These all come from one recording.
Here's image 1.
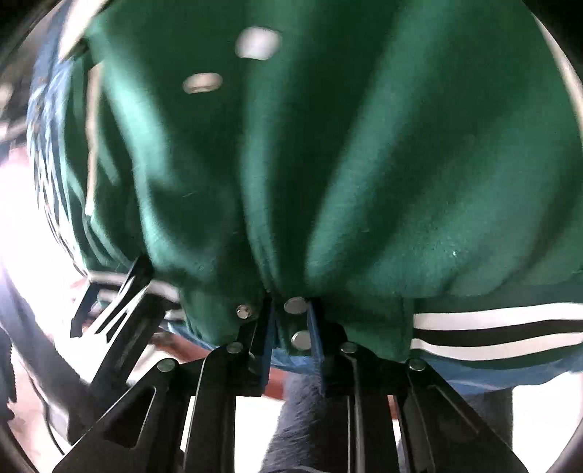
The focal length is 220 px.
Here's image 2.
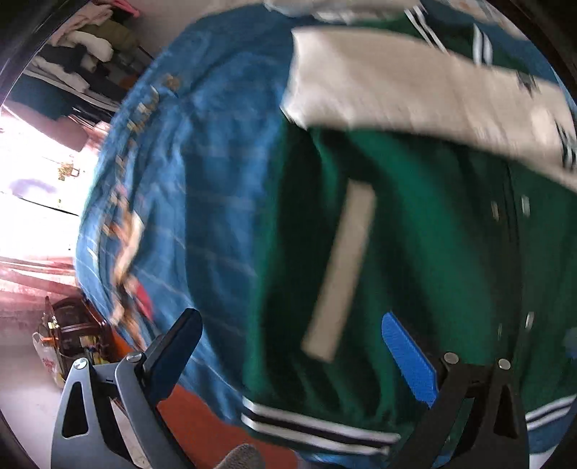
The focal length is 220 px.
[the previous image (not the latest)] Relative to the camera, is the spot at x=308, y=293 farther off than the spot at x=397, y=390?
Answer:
yes
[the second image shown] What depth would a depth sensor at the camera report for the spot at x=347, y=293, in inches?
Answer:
about 6.6 in
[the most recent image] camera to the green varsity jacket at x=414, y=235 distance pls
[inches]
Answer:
about 6.2 in
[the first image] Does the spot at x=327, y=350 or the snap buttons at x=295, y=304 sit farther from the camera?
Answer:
the snap buttons at x=295, y=304
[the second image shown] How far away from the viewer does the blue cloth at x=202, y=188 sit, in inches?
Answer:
about 10.0 in
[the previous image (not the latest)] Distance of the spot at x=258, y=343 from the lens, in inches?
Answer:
about 3.1 in
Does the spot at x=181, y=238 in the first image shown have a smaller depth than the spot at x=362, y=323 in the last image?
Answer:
yes
